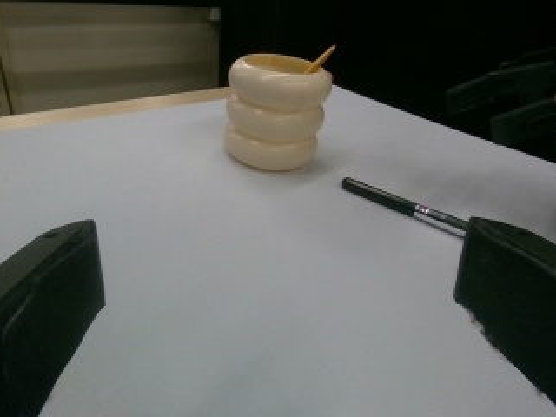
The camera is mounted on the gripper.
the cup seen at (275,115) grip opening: 10.0 cm
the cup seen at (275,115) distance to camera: 35.7 cm
